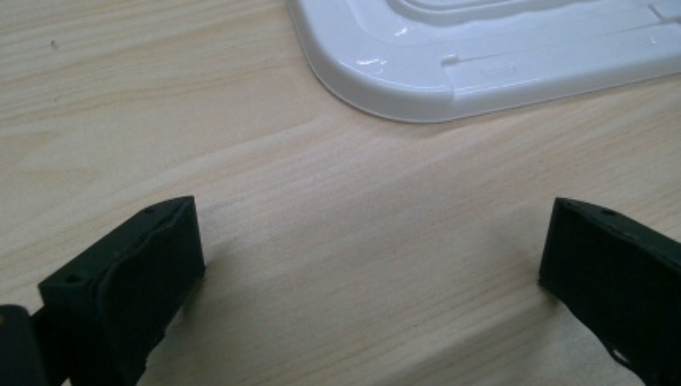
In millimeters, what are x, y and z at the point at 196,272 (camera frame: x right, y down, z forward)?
(-35, 19, 86)

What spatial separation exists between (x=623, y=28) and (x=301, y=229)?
14.0 cm

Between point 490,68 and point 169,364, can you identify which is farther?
point 490,68

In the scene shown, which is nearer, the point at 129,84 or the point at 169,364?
the point at 169,364

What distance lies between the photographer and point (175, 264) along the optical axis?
0.074 meters

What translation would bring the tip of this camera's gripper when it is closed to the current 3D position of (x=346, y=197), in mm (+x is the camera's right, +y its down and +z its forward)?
(-8, -6, -6)

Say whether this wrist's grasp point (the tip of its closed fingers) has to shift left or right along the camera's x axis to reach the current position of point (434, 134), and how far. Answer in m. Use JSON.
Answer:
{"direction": "right", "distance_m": 0.022}

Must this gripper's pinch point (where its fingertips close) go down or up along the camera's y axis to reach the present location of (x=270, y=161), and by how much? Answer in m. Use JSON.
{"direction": "up", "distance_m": 0.018}

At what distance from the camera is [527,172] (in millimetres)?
112

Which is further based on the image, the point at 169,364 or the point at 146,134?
the point at 146,134

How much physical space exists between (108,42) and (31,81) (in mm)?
31

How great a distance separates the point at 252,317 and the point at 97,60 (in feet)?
0.387

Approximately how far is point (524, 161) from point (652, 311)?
0.062 meters

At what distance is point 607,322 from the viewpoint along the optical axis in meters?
0.070

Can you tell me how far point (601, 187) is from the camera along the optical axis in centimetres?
11.0

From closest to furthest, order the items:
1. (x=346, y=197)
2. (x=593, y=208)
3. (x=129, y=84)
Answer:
(x=593, y=208)
(x=346, y=197)
(x=129, y=84)

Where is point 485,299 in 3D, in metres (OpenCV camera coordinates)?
(0.039, 0.029, 0.094)

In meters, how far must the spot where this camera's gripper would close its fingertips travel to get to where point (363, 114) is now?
0.036

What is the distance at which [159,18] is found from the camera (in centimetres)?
14.5

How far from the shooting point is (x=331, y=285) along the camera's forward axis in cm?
9.6

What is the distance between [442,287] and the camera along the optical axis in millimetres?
96

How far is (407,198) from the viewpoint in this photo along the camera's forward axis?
4.24 inches

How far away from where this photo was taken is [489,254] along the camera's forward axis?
0.100 metres

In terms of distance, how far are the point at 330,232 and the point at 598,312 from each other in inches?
2.59

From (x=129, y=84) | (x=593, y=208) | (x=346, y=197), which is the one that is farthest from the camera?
(x=129, y=84)

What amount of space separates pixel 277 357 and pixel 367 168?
0.199 ft

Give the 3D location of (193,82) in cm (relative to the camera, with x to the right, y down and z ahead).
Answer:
(-5.5, -4.1, 12.9)
